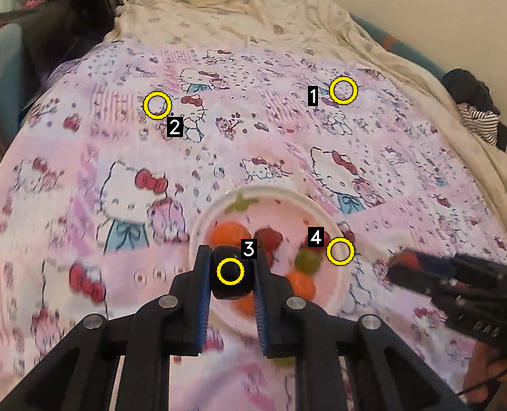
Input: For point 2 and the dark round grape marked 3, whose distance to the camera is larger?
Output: Point 2.
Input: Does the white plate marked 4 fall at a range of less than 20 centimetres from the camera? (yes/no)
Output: No.
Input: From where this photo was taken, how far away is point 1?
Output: ~62.5 centimetres.
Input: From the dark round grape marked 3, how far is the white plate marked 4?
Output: ~23.9 centimetres.
